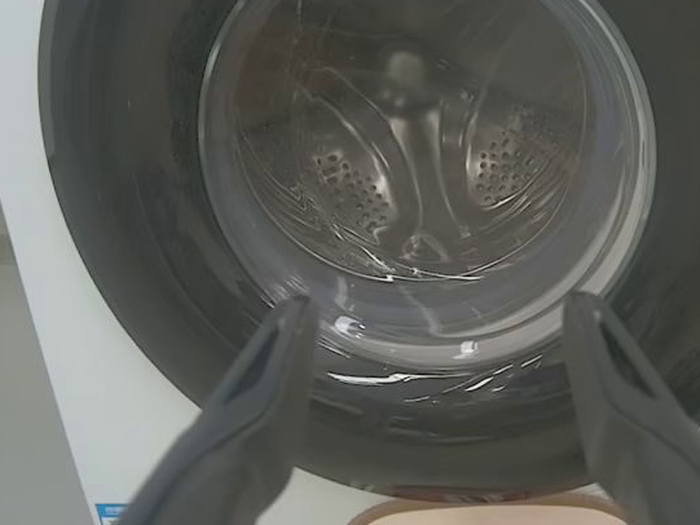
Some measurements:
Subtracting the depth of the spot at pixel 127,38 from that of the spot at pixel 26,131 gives 0.064 m.
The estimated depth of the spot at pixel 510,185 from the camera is 0.470 m.
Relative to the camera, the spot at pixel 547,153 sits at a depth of 0.448 m.
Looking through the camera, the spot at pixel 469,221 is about 0.490 m away.
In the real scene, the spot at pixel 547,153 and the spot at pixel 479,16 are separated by 0.114 m, point to point.
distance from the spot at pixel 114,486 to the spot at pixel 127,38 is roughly 0.403 m
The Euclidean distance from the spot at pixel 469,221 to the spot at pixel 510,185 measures 0.044 m.
